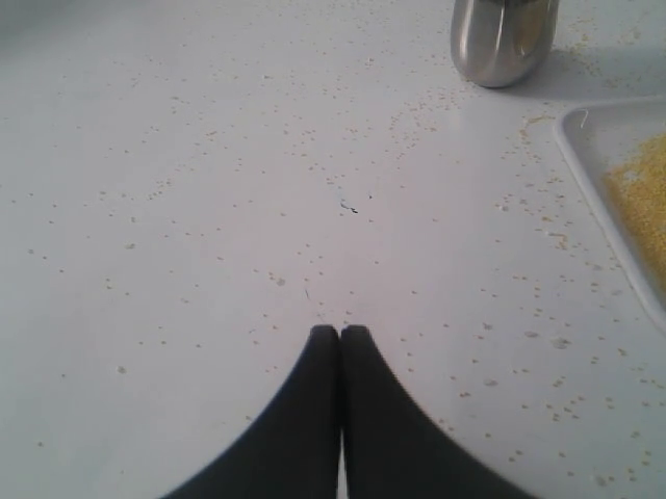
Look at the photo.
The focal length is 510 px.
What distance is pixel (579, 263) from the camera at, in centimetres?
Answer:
28.1
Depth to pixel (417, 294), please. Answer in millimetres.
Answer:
277
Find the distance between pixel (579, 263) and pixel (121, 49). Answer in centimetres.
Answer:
45.2
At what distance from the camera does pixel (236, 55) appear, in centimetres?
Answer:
47.5
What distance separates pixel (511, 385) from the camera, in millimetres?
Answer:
238
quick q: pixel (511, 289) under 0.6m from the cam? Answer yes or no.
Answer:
Yes
